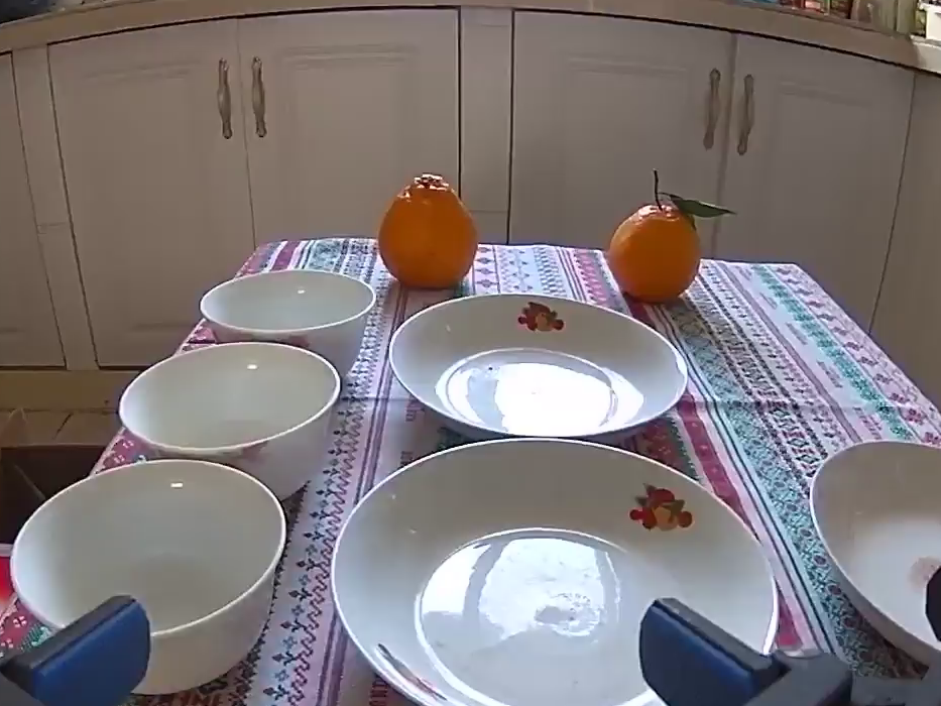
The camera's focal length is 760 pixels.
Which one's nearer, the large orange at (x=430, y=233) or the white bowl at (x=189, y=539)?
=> the white bowl
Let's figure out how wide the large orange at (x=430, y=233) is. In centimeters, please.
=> 8.5cm
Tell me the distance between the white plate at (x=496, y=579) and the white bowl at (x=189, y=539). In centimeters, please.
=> 13.4cm
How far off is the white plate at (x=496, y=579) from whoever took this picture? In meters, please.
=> 0.321m
